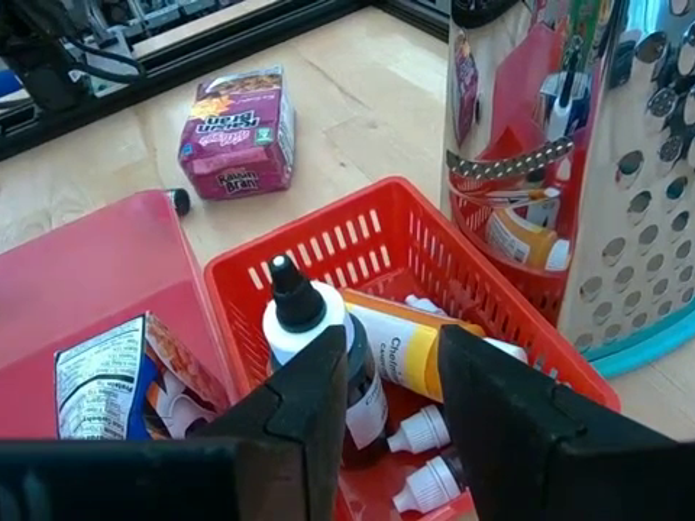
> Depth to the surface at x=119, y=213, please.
It's about 25.8 centimetres away.
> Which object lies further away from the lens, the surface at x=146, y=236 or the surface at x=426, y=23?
It's the surface at x=426, y=23.
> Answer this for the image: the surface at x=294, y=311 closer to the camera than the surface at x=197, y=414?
Yep.
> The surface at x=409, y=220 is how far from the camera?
About 23.8 centimetres from the camera.
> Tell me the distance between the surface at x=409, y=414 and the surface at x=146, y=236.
Approximately 17.9 centimetres.
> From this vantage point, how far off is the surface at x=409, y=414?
Looks like 20.8 centimetres.
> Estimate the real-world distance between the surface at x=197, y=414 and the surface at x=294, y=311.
roughly 9.1 centimetres
